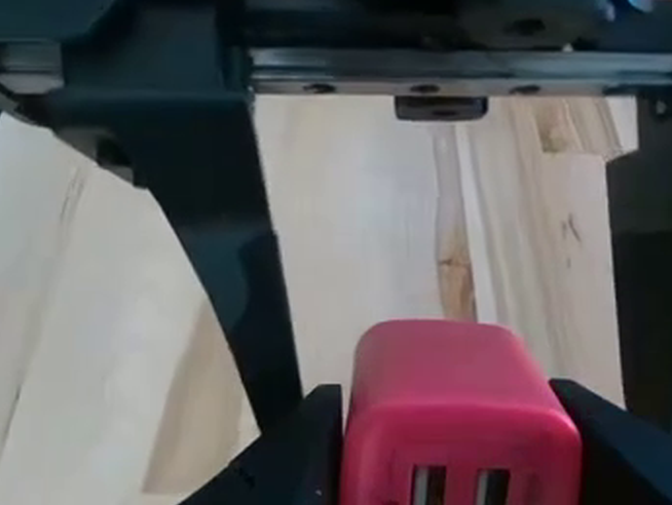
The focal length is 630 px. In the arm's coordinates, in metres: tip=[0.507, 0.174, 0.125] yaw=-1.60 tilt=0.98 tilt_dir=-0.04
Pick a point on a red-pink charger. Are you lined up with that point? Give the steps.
Red-pink charger: pixel (456, 488)
Where the gripper would land if lowered straight down: (456, 403)
Offset right in the picture ≈ -0.002 m
Offset up in the picture ≈ -0.021 m
Picture right, in the arm's axes = (cos(yaw), sin(yaw)) = (cos(-1.60), sin(-1.60)) = (-0.029, -1.000)
Picture up, in the arm's axes = (-sin(yaw), cos(yaw)) = (1.000, -0.029)
Move = offset right * picture right + offset up * picture up = -0.002 * (-0.029, -1.000) + (-0.021) * (1.000, -0.029) = (-0.021, 0.003) m
Goal = tip + move = (0.507, 0.174) + (-0.021, 0.003) = (0.486, 0.177) m
Distance to move = sqrt((-0.021)^2 + 0.003^2) = 0.021 m
Lined up (within 0.02 m)? 0.021 >= 0.02, so no
